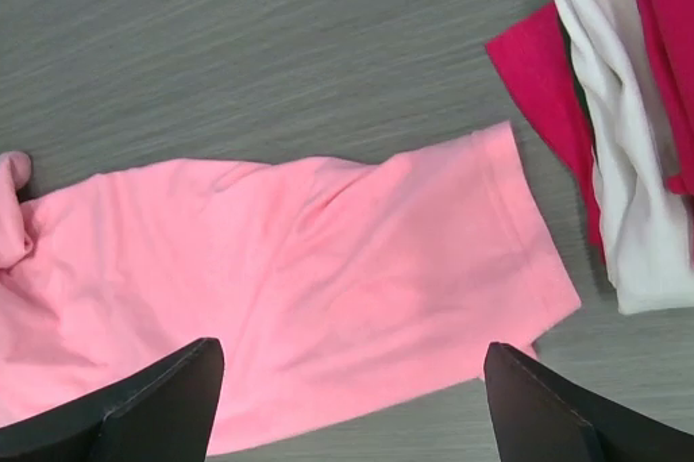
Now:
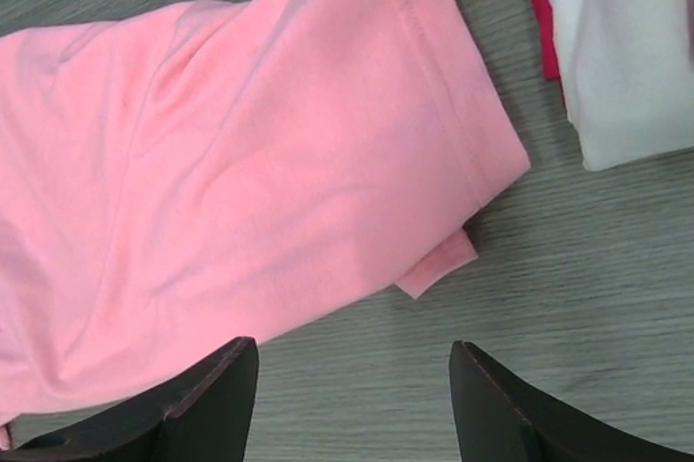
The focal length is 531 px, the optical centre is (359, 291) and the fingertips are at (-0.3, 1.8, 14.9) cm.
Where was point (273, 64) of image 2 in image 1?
[394, 216]
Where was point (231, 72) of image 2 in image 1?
[358, 215]
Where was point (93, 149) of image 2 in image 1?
[233, 257]
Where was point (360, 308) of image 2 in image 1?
[449, 392]
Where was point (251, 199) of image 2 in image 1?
[370, 308]
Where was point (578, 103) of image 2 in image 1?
[619, 277]
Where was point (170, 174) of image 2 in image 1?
[304, 285]
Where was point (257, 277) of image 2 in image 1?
[370, 365]
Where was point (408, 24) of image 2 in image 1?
[495, 200]
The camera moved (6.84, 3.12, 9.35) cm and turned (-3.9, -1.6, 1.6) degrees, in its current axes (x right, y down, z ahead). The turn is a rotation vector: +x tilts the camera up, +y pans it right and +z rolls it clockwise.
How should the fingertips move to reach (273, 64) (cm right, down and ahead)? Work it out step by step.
Same point in image 1: (394, 216)
Lens distortion: small
Corrected for the turn = (394, 216) rotated by (3.9, 1.6, -1.6) degrees = (407, 177)
Shift in x = 407 - 273 = 134 px
Pixels from centre = 407 - 359 = 48 px
Depth = (focal length * move right - pixels from centre * move ahead) / shift = (531 * 6.84 - 48 * 9.35) / 134 = (3632.04 - 448.8) / 134 = 3183.24 / 134 = 23.8 cm
Right of the camera = (x - centre x) * depth / focal length = (273 - 359) * 23.8 / 531 = -3.9 cm
Down from the camera = (y - centre y) * depth / focal length = (64 - 291) * 23.8 / 531 = -10.2 cm
From the fingertips = (right, down, depth) - fingertips = (-3.9, -10.2, 23.8) - (-0.3, 1.8, 14.9) = (-3.6, -12.0, 8.9) cm
Would closing now pinch that exact spot? no
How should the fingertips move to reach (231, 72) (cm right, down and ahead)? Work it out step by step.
Same point in image 1: (358, 215)
Lens distortion: small
Corrected for the turn = (358, 215) rotated by (3.9, 1.6, -1.6) degrees = (370, 178)
Shift in x = 370 - 231 = 139 px
Pixels from centre = 370 - 359 = 11 px
Depth = (focal length * move right - pixels from centre * move ahead) / shift = (531 * 6.84 - 11 * 9.35) / 139 = (3632.04 - 102.85) / 139 = 3529.19 / 139 = 25.4 cm
Right of the camera = (x - centre x) * depth / focal length = (231 - 359) * 25.4 / 531 = -6.1 cm
Down from the camera = (y - centre y) * depth / focal length = (72 - 291) * 25.4 / 531 = -10.5 cm
From the fingertips = (right, down, depth) - fingertips = (-6.1, -10.5, 25.4) - (-0.3, 1.8, 14.9) = (-5.8, -12.3, 10.5) cm
Would closing now pinch that exact spot? no
